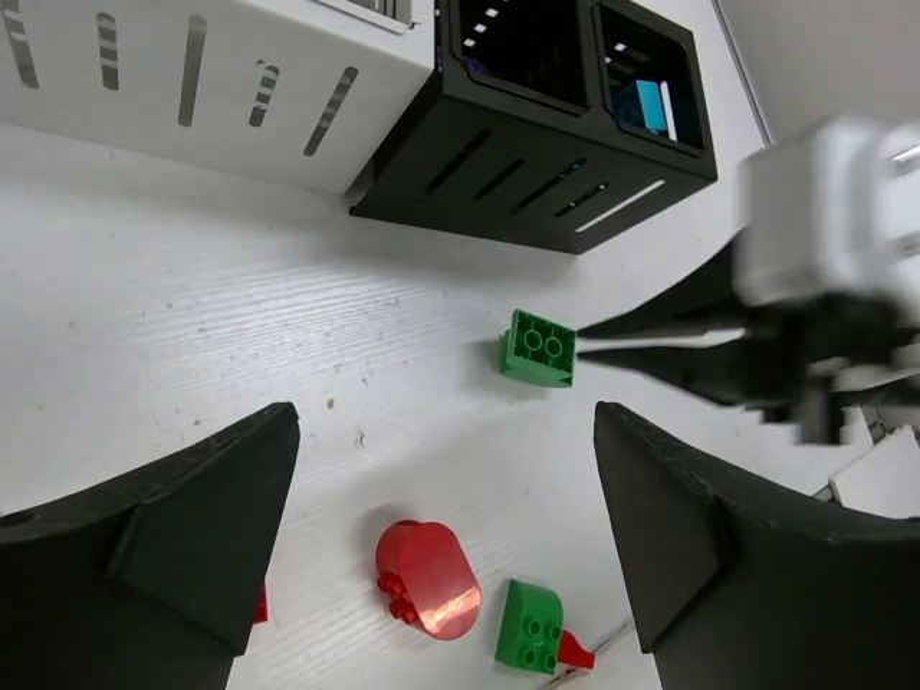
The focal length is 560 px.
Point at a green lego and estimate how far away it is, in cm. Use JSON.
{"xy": [538, 345], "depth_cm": 35.5}
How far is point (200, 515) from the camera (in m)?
0.097
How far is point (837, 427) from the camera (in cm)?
18.3
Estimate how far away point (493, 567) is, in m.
0.350
